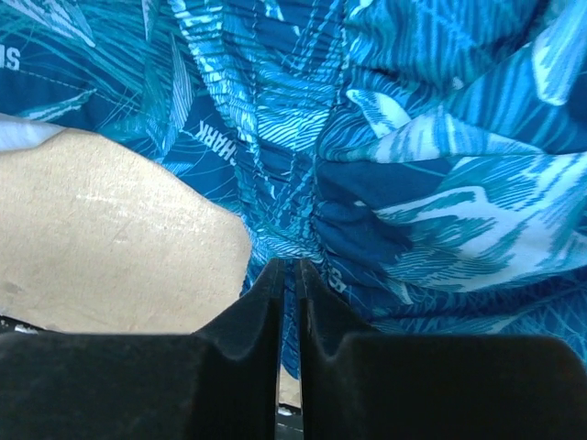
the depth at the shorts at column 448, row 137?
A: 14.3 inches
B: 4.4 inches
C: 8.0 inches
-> B
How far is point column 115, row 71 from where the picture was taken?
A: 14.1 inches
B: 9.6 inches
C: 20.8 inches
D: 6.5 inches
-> D
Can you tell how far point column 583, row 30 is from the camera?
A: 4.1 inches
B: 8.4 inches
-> A
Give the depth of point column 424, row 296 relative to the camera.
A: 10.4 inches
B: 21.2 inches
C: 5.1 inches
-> C
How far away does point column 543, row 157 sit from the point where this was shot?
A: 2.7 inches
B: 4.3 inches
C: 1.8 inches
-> B
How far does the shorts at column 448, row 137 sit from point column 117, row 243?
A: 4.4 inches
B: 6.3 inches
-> B
